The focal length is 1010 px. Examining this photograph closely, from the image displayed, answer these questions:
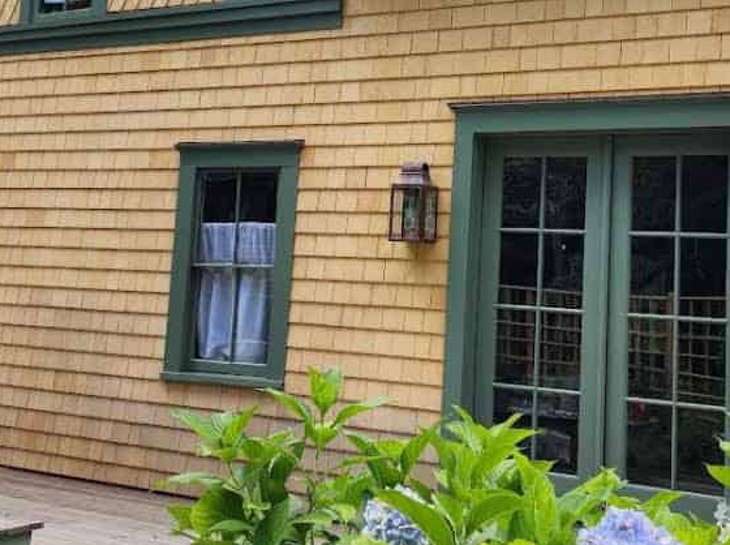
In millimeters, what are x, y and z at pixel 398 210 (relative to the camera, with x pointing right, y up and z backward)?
(184, 348, -5554)

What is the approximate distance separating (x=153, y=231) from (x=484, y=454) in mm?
5350

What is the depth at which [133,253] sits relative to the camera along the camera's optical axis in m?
6.69

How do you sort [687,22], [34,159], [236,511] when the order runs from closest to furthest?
[236,511], [687,22], [34,159]

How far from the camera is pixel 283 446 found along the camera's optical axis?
5.33 feet

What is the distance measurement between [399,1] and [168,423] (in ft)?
9.76

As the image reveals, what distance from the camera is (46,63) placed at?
23.6 feet

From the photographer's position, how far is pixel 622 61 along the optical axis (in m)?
5.03

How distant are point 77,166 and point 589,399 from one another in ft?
12.6

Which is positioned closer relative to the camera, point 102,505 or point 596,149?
point 596,149

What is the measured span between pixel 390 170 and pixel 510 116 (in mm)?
778

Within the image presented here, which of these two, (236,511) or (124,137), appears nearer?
(236,511)

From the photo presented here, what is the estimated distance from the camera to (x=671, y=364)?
4970 mm

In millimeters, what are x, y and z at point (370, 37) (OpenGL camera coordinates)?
(35, 1382, -5826)

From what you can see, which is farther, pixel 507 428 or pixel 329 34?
pixel 329 34

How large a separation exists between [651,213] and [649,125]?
442mm

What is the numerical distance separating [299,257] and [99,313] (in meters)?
1.61

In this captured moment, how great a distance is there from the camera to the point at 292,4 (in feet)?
20.0

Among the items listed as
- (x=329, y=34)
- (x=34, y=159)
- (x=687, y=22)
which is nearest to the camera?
(x=687, y=22)

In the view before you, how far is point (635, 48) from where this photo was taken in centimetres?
500

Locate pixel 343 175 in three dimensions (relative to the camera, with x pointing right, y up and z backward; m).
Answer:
(-0.12, 0.57, -5.88)

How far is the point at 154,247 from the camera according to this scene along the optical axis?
260 inches

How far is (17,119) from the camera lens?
7.29 meters
